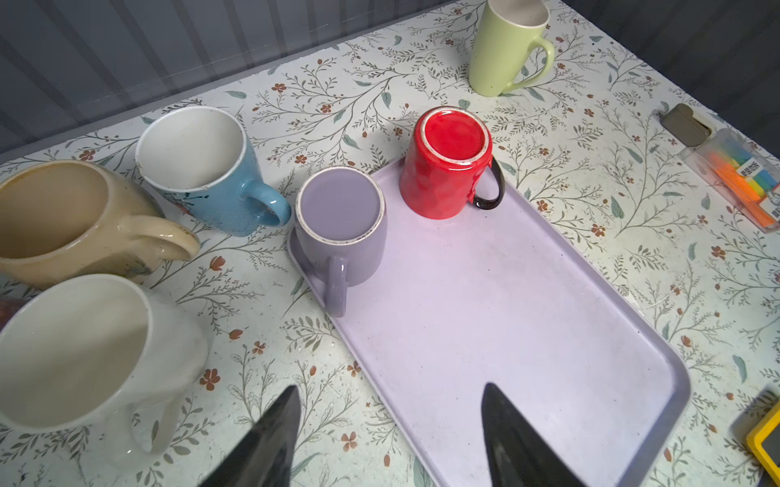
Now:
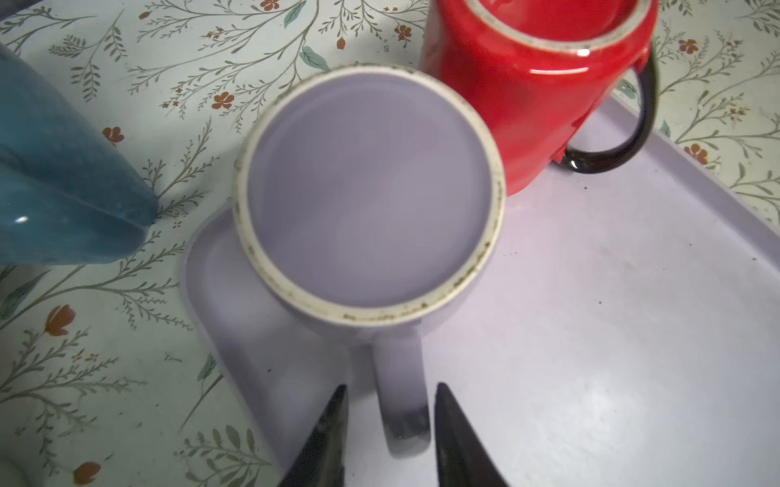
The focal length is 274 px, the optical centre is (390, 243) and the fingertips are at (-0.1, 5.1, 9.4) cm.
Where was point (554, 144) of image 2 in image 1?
[461, 195]
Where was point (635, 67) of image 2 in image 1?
[489, 167]
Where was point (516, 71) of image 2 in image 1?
[440, 167]
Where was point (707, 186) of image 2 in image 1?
[541, 220]
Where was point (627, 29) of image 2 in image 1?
[477, 157]
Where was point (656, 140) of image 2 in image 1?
[518, 197]
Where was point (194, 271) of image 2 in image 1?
[294, 242]
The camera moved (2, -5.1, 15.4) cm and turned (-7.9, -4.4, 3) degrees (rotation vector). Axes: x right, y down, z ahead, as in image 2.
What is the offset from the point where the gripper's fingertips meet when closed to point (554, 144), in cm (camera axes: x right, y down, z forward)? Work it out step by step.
Same point in image 1: (461, 195)
Lens distortion: small
With the camera's turn undone = (461, 195) rotated by (7.9, 4.4, -3) degrees = (483, 149)
Parallax in x = 483 − 554 = -71 px
Pixels from centre = 483 − 390 = 93 px
Depth = (focal length × move right − pixels from centre × move ahead) / parallax = (274 × 2 − 93 × 15.4) / (-71) = (548 − 1432.2) / (-71) = -884.2 / (-71) = 12.5 cm
Right of the camera ≈ 7.5 cm
Down from the camera ≈ -4.2 cm
Offset = (right, down, depth) − fingertips = (7.5, -4.2, 12.5) − (-0.1, 5.1, 9.4) = (7.6, -9.3, 3.1) cm
Between the fingers? no
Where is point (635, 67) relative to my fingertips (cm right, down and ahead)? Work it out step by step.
Same point in image 1: (489, 167)
Lens distortion: small
With the camera's turn undone = (489, 167) rotated by (7.9, 4.4, -3) degrees = (514, 115)
Parallax in x = 514 − 635 = -121 px
Pixels from centre = 514 − 390 = 124 px
Depth = (focal length × move right − pixels from centre × move ahead) / parallax = (274 × 2 − 124 × 15.4) / (-121) = (548 − 1909.6) / (-121) = -1361.6 / (-121) = 11.3 cm
Right of the camera ≈ 10.2 cm
Down from the camera ≈ -6.8 cm
Offset = (right, down, depth) − fingertips = (10.2, -6.8, 11.3) − (-0.1, 5.1, 9.4) = (10.3, -11.9, 1.9) cm
Between the fingers? no
